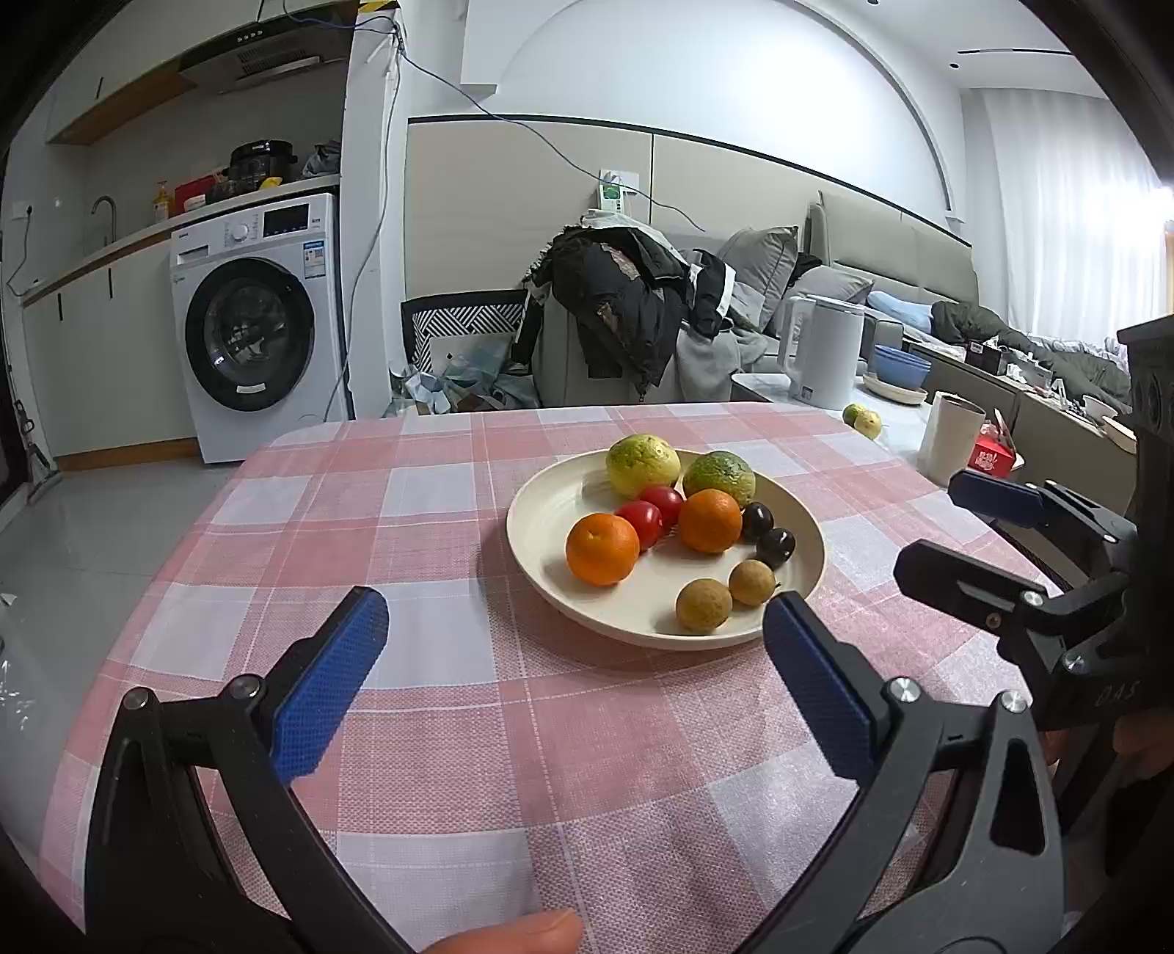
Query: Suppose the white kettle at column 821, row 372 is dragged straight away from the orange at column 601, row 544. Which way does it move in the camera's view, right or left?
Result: Right
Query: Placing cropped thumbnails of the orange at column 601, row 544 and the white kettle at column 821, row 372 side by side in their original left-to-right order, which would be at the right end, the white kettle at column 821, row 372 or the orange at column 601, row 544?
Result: The white kettle
